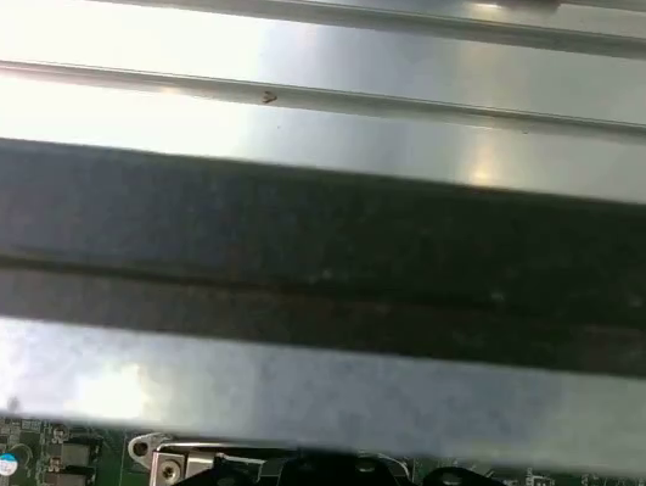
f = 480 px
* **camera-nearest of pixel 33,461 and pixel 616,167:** Pixel 33,461
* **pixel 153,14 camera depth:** 21.1 cm
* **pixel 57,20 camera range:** 20.8 cm
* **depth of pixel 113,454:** 17.0 cm
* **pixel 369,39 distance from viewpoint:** 21.7 cm
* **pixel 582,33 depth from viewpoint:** 22.4 cm
